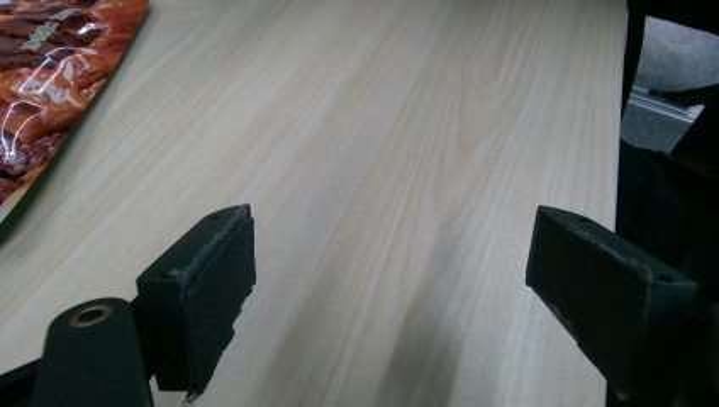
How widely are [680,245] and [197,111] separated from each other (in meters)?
0.290

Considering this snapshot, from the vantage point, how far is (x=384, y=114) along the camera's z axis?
179mm

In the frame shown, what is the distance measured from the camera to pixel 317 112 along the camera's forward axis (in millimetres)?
177

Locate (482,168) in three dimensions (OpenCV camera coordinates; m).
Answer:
(0.056, -0.016, 0.167)

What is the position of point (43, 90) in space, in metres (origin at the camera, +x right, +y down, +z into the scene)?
(-0.141, -0.050, 0.162)

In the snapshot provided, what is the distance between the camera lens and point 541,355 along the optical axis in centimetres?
12.7

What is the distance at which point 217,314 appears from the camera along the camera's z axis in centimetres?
7.4

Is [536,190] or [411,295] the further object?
[536,190]

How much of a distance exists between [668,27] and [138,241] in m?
1.818

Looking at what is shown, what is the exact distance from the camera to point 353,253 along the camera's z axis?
0.464ft

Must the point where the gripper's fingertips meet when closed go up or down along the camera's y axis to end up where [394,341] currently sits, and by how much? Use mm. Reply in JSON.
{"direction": "down", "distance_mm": 40}

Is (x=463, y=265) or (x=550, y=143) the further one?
(x=550, y=143)

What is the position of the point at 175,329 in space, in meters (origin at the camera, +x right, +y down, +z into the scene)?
(-0.032, 0.022, 0.064)

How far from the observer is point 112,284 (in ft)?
0.421

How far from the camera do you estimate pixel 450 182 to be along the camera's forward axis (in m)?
0.162

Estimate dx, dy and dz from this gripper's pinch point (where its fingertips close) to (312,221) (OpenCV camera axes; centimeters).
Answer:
(-2.8, 0.0, 3.4)

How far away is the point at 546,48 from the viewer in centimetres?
21.7

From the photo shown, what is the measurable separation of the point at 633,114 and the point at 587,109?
3.896ft

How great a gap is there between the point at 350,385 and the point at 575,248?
8.0 centimetres

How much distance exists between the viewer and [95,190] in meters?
0.146

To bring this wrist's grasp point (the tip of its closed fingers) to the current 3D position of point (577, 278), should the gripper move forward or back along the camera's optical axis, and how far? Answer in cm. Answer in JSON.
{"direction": "back", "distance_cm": 3.5}

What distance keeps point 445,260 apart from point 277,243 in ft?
0.213

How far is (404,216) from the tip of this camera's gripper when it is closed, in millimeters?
39

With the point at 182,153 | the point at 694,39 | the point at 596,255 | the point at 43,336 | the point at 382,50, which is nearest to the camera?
the point at 596,255

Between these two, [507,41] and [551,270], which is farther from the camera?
[507,41]

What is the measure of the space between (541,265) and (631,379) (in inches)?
1.20

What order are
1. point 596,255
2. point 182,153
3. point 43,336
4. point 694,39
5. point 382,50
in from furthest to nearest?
point 694,39 → point 382,50 → point 182,153 → point 43,336 → point 596,255
